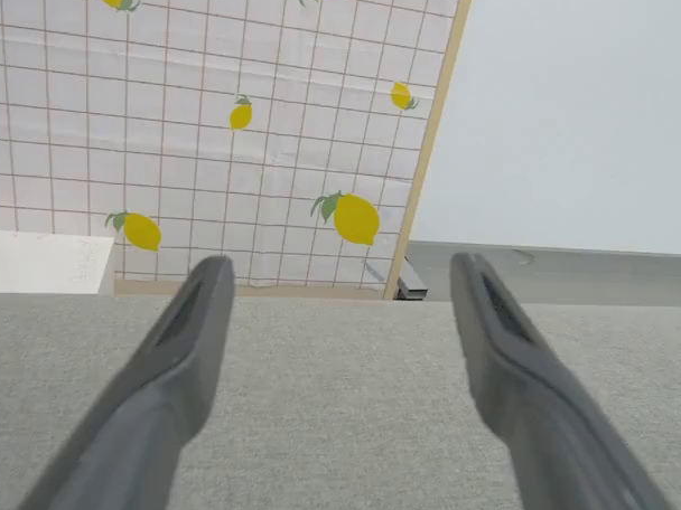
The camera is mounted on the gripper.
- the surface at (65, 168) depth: 766 mm
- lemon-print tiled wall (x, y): (31, 74)
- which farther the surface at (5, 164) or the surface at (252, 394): the surface at (5, 164)
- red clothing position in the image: not visible
